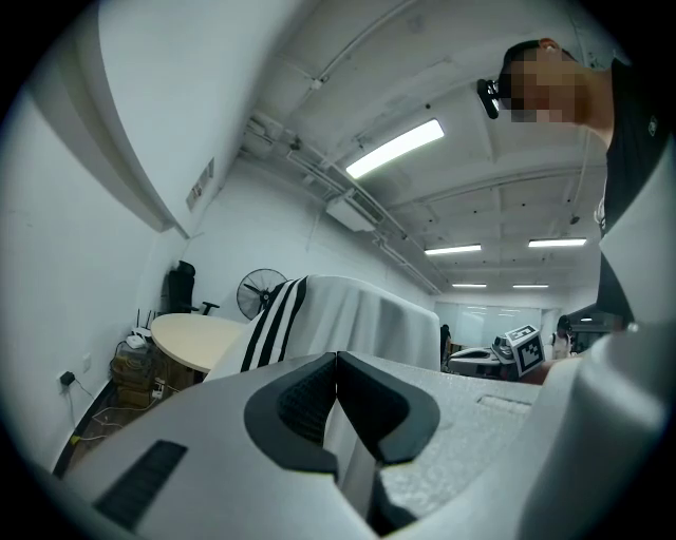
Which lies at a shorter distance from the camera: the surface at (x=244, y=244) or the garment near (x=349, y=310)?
The garment near (x=349, y=310)
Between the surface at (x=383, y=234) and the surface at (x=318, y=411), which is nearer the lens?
The surface at (x=318, y=411)
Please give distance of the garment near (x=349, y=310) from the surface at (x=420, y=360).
Approximately 0.13 meters
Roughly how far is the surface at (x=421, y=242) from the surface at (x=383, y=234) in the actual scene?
Approximately 1.89 meters
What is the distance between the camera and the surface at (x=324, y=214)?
Approximately 3.27 meters
